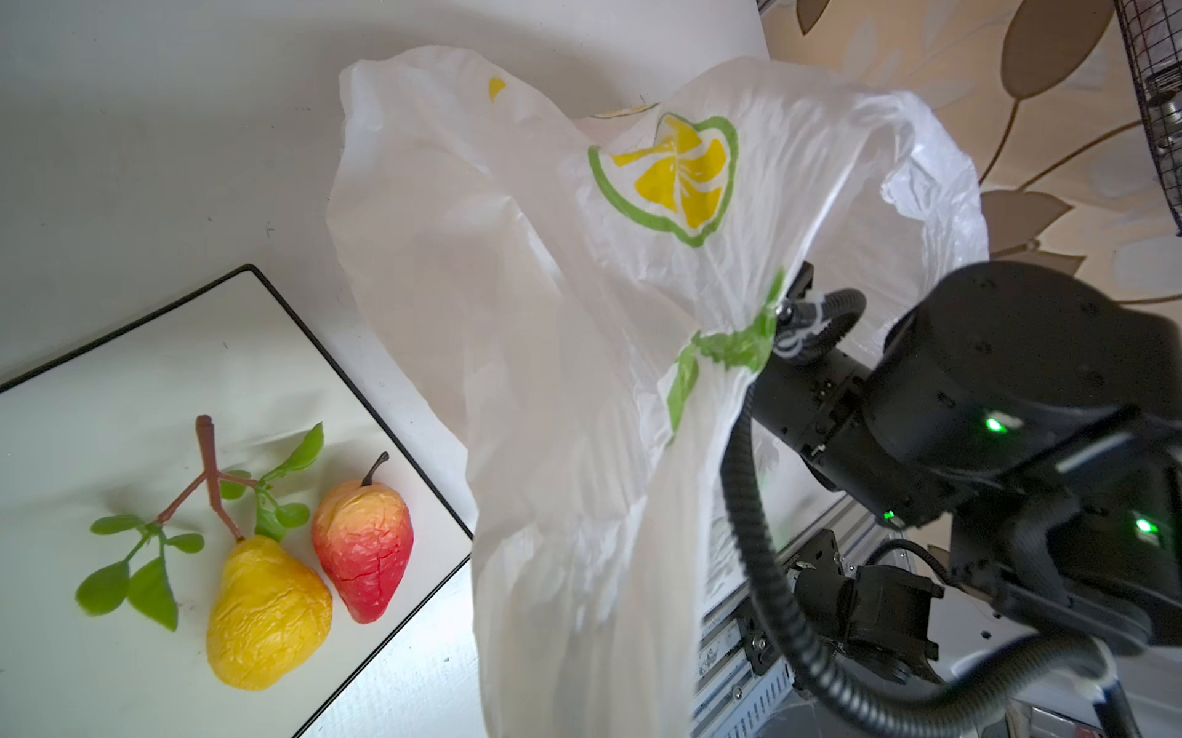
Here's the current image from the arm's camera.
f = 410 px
Estimate the camera-relative 3D coordinates of the yellow pear. Units: centimeters. Axes: x right, y down, z forward.
-15.4, 10.8, 19.4
